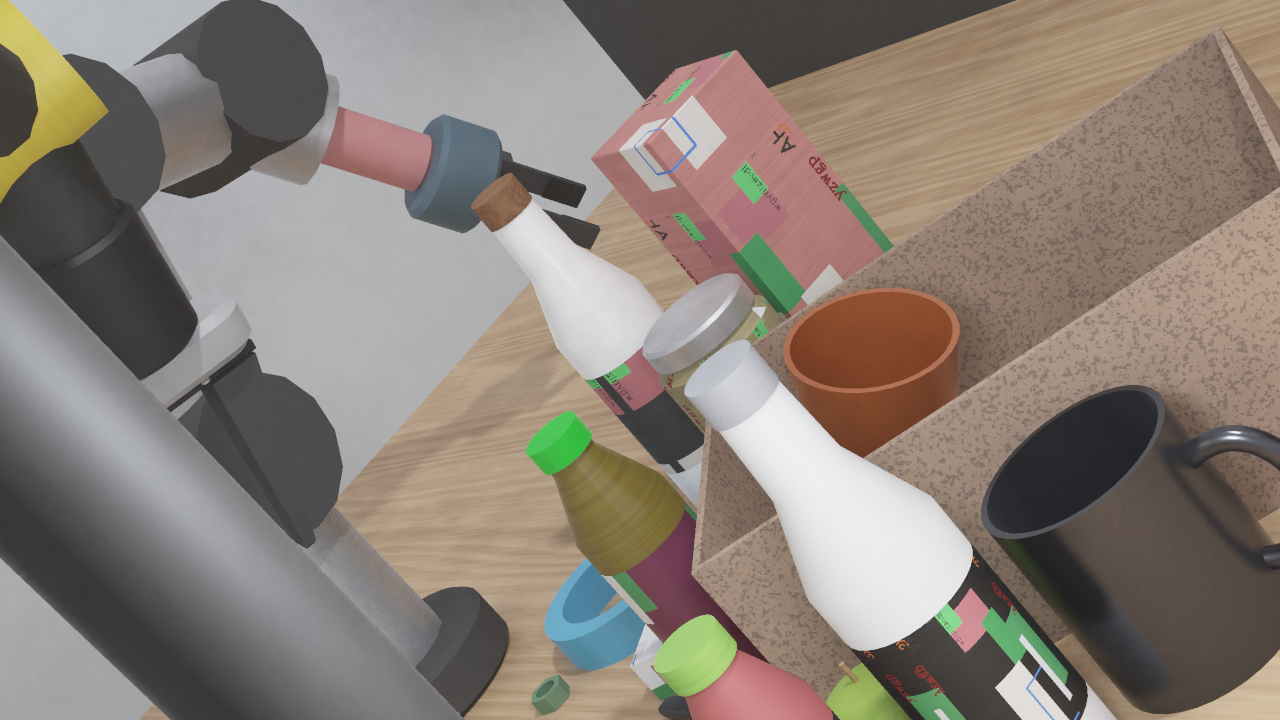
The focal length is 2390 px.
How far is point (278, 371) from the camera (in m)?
3.527
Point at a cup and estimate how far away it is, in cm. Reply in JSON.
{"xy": [874, 356], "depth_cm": 110.4}
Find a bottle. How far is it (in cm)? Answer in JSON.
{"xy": [889, 563], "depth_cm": 86.0}
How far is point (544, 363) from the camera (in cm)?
184.2
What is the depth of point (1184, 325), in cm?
96.2
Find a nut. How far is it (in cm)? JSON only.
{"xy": [550, 695], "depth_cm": 132.1}
